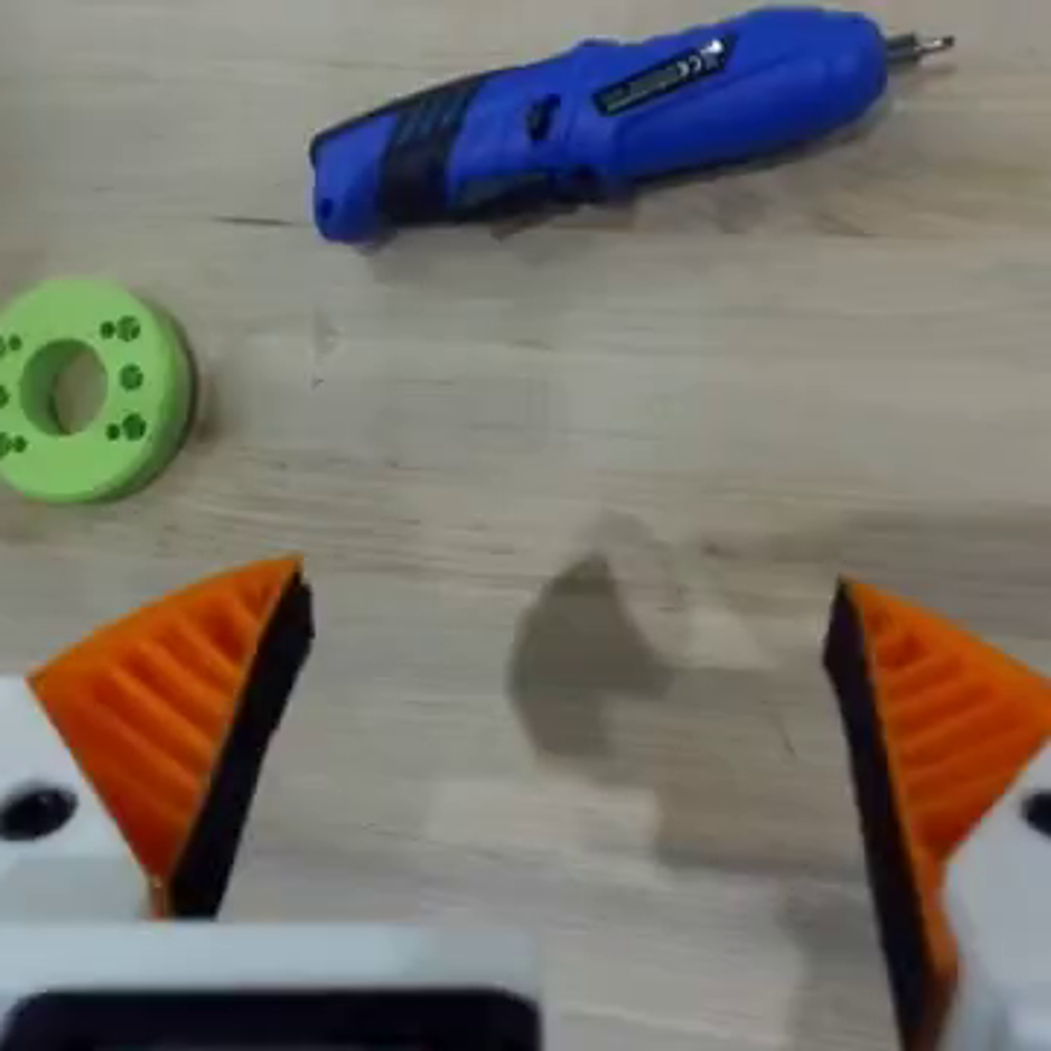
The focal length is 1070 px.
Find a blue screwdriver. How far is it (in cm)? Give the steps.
Position in the image: (556, 132)
Opposite edges: (315, 173), (918, 60)
Apparent size = sqrt((918 - 315)^2 + (173 - 60)^2) = 613 px
True size ≈ 22.2 cm
Distance = focal length * true size / apparent size = 1070 * 22.2 / 613 = 38.8 cm
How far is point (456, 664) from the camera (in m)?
0.40
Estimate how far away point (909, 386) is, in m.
0.38
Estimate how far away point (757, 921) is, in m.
0.37
